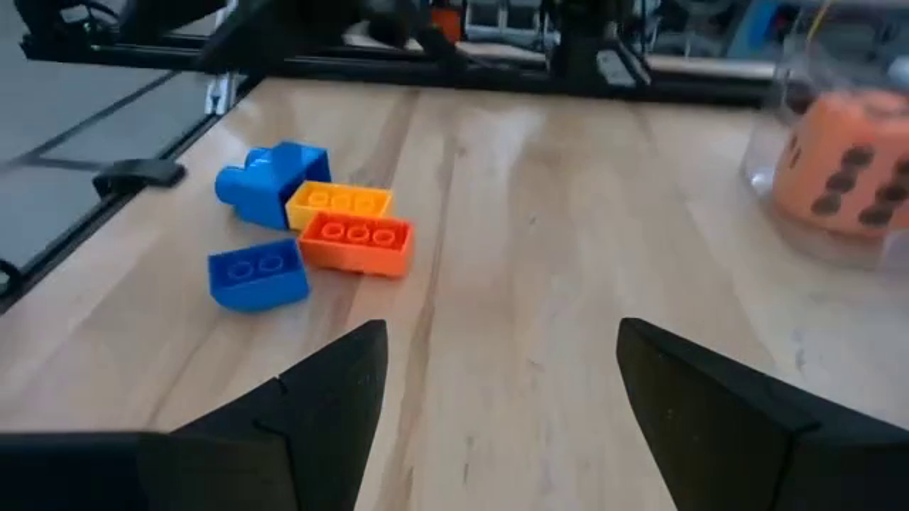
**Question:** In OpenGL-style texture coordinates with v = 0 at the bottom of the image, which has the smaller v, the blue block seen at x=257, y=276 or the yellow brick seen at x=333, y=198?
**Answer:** the blue block

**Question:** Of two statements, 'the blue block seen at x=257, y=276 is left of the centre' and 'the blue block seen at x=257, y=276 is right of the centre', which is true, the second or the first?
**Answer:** the first

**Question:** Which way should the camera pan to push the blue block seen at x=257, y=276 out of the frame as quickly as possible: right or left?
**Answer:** right

